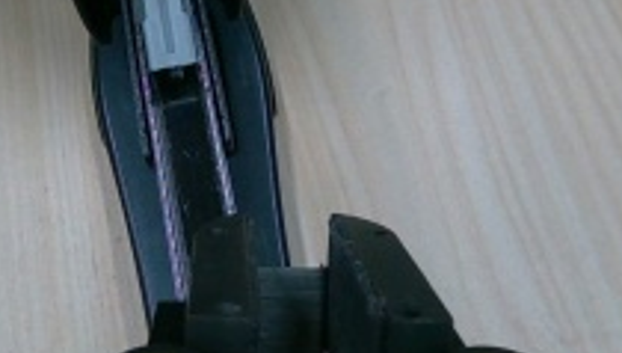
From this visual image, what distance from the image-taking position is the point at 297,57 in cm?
21.2

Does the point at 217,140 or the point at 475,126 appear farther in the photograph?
the point at 475,126

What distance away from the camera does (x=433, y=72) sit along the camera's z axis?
211mm

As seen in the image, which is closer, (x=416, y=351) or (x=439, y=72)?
(x=416, y=351)

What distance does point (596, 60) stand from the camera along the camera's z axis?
21.6 centimetres

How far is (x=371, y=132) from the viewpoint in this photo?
203 mm

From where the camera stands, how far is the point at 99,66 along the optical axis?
0.19 metres

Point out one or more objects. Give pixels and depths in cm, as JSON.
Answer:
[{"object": "open magazine channel", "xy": [188, 152], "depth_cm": 16.4}, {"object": "white pusher", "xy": [164, 19], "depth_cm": 16.5}]

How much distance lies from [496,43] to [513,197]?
52 millimetres

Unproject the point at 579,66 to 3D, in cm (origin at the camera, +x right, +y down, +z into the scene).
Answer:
(8.2, -3.4, 21.5)

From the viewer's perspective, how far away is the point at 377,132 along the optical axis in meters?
0.20

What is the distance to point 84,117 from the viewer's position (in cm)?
19.9

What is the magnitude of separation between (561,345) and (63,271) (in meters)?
0.14

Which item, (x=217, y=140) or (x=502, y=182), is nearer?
(x=217, y=140)

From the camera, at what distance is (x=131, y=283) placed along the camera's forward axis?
0.591 ft

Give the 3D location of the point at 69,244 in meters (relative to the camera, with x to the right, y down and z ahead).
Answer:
(-0.072, 0.020, 0.183)

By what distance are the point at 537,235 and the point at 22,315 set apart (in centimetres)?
15.0

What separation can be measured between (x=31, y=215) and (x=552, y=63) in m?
0.17
